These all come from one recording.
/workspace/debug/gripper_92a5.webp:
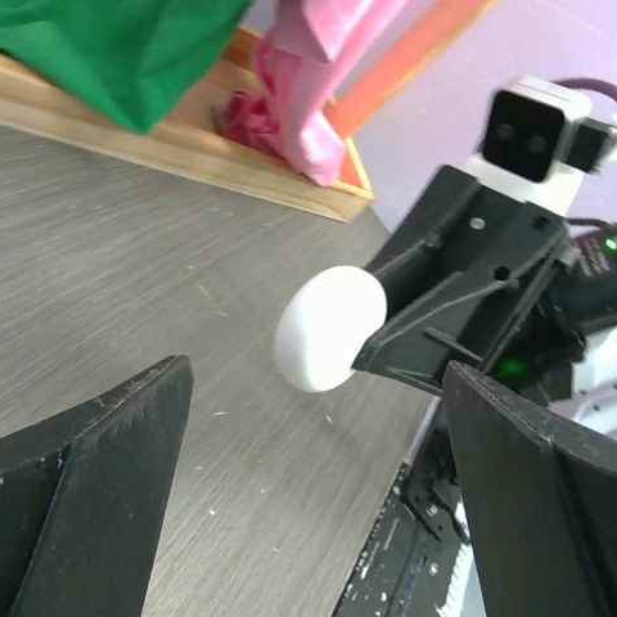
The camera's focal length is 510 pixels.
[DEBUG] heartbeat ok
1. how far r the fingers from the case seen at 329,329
0.024 m
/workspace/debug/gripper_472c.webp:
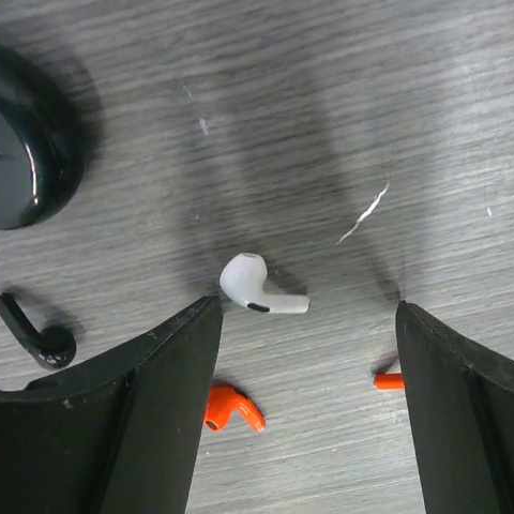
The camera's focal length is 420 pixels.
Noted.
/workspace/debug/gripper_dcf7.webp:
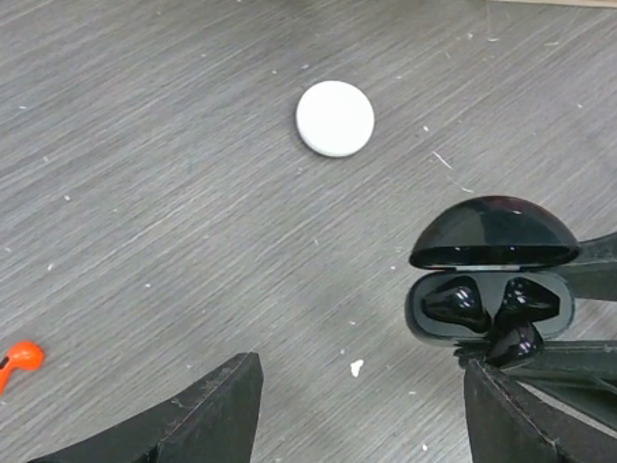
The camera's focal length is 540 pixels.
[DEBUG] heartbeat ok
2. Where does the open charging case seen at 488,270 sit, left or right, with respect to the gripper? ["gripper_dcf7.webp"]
right
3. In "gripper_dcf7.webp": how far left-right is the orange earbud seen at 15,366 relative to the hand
0.184 m left
